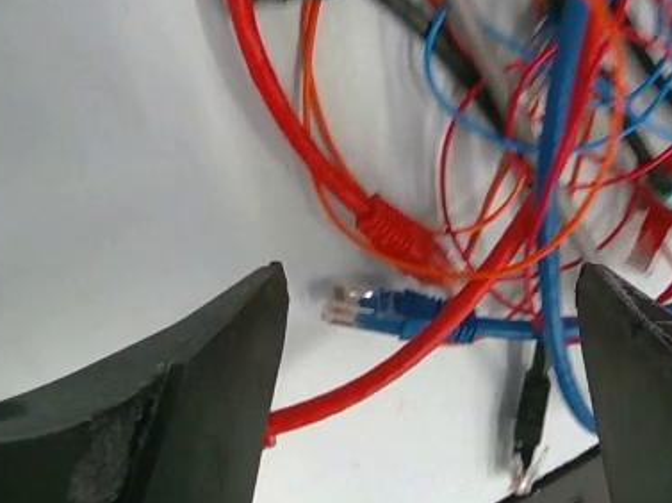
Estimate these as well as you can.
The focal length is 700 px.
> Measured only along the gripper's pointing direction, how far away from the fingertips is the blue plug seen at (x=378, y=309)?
0.018 meters
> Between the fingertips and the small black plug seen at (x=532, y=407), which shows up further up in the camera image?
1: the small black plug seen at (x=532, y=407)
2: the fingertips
2: the fingertips
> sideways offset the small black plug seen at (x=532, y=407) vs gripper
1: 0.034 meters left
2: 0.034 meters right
2: 0.034 meters right
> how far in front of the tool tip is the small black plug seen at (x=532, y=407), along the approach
0.013 meters
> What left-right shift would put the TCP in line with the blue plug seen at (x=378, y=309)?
0.014 meters left
